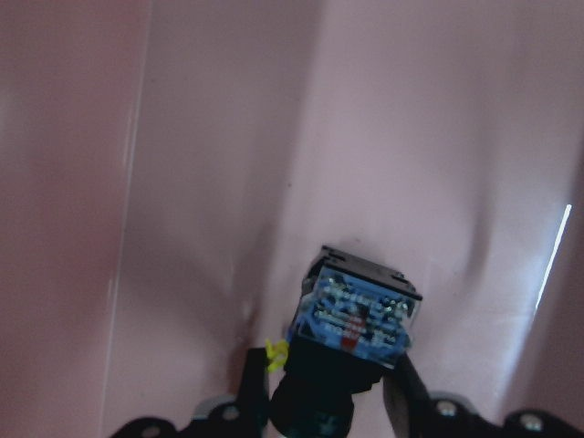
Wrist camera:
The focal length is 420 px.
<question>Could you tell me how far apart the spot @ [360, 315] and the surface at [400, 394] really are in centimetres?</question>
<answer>2.6</answer>
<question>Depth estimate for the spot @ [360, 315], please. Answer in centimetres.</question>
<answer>13.2</answer>
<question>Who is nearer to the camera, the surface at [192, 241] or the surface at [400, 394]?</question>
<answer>surface at [400, 394]</answer>
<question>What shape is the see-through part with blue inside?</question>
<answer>Roughly a rectangular box</answer>
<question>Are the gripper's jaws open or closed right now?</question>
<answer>The jaws are partly open, with an object sitting between them.</answer>
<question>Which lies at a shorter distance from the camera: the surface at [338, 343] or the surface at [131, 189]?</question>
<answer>surface at [338, 343]</answer>
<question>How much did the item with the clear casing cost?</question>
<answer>I can't tell its price from the photo.</answer>
